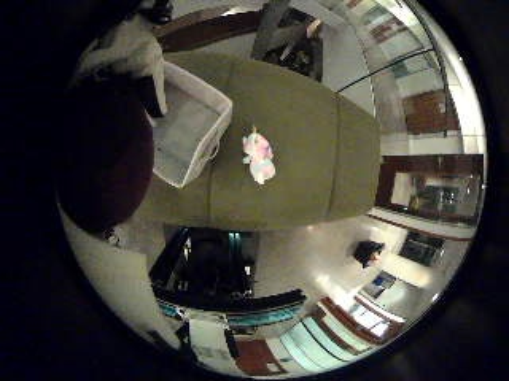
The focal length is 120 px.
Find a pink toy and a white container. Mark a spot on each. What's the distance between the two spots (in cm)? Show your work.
Pink toy: at (256, 148), depth ≈ 34.0 cm
White container: at (188, 134), depth ≈ 35.1 cm
Offset across the image ≈ 24.7 cm
Depth offset = 35.1 − 34.0 = 1.1 cm
Total distance = √(offset across the image² + depth offset²) = √(24.7² + 1.1²) = 24.7 cm
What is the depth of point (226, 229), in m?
0.41
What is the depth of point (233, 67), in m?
0.40
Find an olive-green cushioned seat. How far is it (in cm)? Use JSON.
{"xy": [322, 138], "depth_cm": 53.3}
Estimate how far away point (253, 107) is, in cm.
42.8
